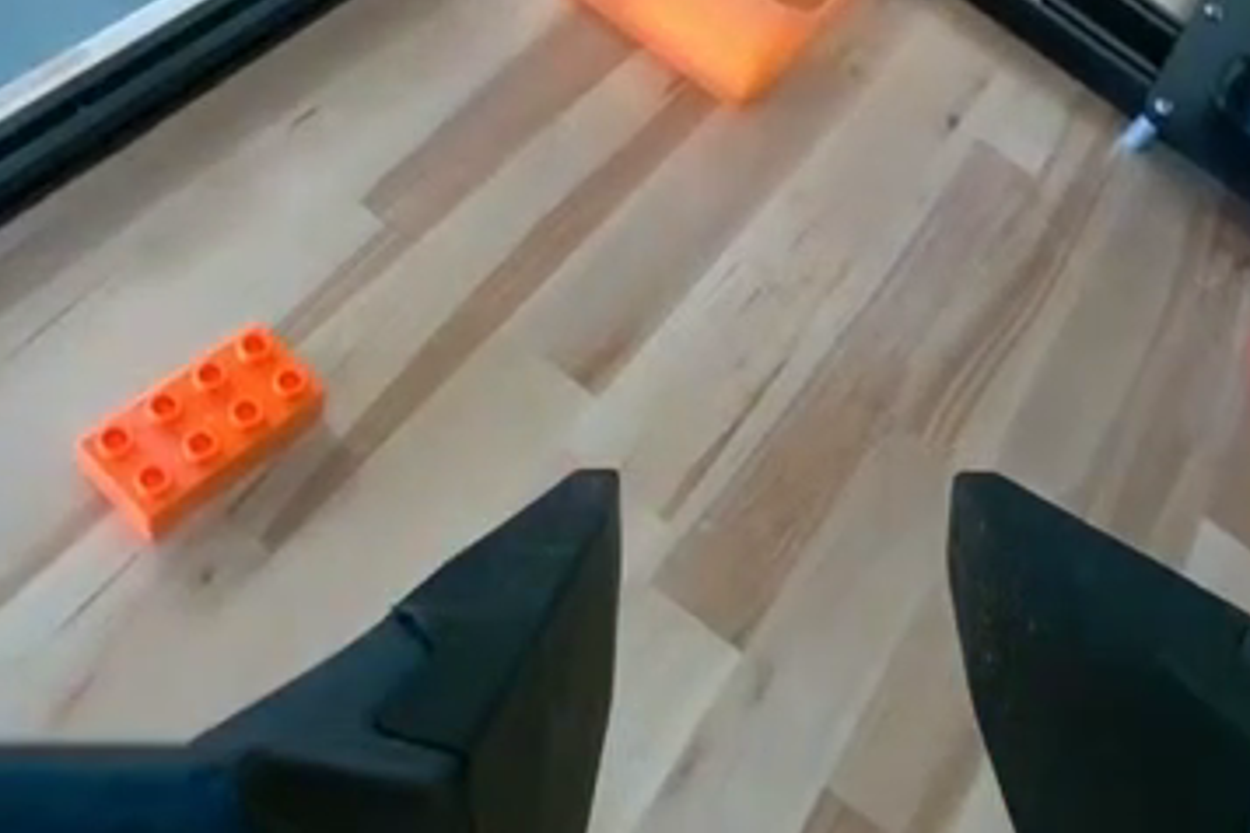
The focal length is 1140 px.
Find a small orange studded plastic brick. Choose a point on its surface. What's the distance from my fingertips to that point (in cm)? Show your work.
Where the fingertips would meet: at (806, 530), depth ≈ 11.0 cm
Small orange studded plastic brick: at (176, 446), depth ≈ 32.8 cm
Ahead = object depth - fingertip depth = 32.8 - 11.0 = 21.8 cm
Right of the fingertips ≈ -16.2 cm
Down from the fingertips ≈ 1.4 cm
Distance = √(ahead² + right² + down²) = √(21.8² + (-16.2)² + 1.4²) = 27.2 cm
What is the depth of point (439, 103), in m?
0.449
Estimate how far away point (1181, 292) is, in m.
0.532
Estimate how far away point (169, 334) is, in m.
0.365
